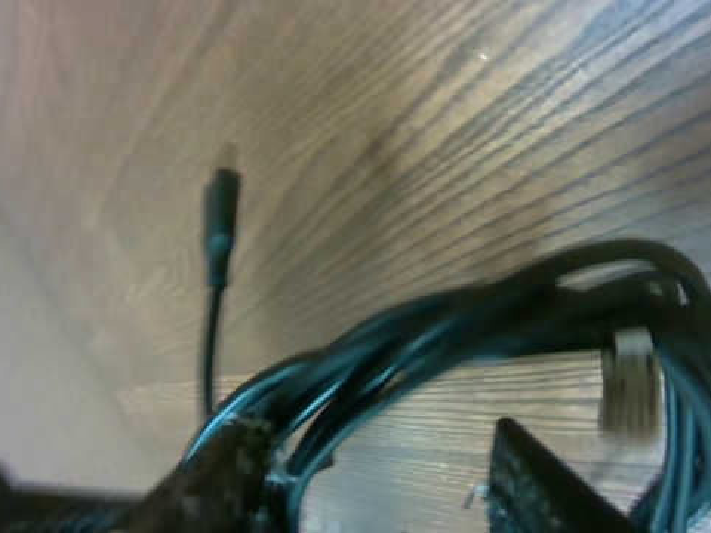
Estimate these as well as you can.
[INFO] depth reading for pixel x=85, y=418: 82 centimeters
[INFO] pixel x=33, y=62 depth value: 46 centimeters
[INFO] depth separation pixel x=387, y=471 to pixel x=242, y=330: 6 centimeters
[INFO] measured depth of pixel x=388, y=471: 34 centimeters
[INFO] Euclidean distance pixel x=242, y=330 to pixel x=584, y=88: 32 centimeters
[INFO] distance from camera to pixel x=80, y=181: 51 centimeters
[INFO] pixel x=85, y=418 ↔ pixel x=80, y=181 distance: 48 centimeters
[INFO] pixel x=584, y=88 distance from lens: 16 centimeters
